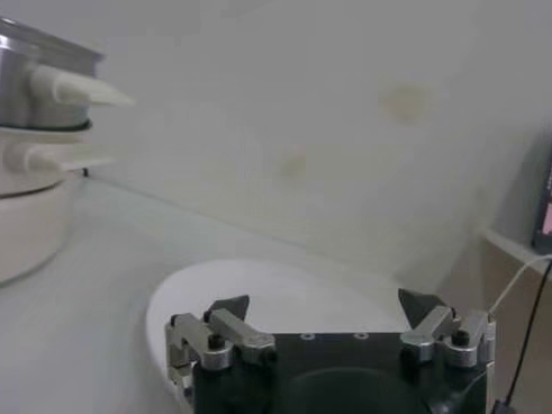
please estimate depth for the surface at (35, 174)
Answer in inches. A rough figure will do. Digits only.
13

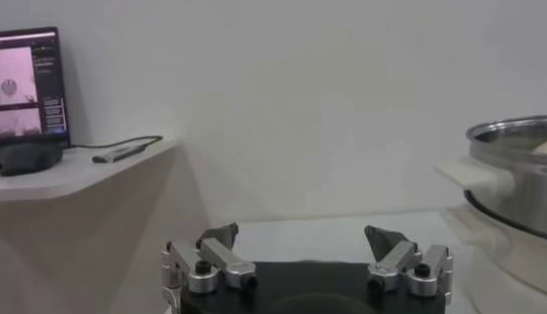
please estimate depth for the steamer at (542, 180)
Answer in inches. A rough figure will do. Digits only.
11

